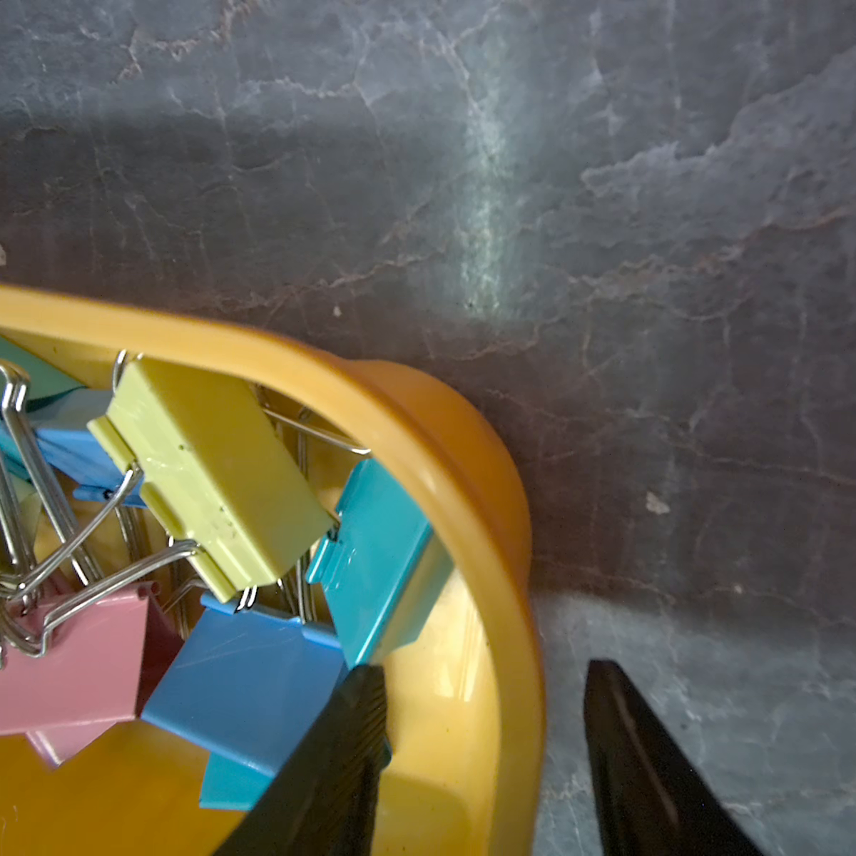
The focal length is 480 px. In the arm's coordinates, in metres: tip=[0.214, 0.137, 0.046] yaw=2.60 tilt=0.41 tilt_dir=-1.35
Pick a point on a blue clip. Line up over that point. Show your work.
Blue clip: pixel (384, 566)
Where the gripper would land: (521, 595)
Error right in the image ≈ -0.026 m
Error up in the image ≈ 0.017 m
Image right, in the arm's axes = (cos(yaw), sin(yaw)) = (cos(2.60), sin(2.60)) = (-0.857, 0.516)
Image up, in the arm's axes = (-sin(yaw), cos(yaw)) = (-0.516, -0.857)
Move = error right × image right + error up × image up = -0.026 × (-0.857, 0.516) + 0.017 × (-0.516, -0.857) = (0.014, -0.028) m
Goal = tip + move = (0.214, 0.137) + (0.014, -0.028) = (0.228, 0.109) m
Length of the move = √(0.014² + (-0.028)²) = 0.031 m
Lined up to begin with (within 0.02 m)? 0.031 ≥ 0.02, so no
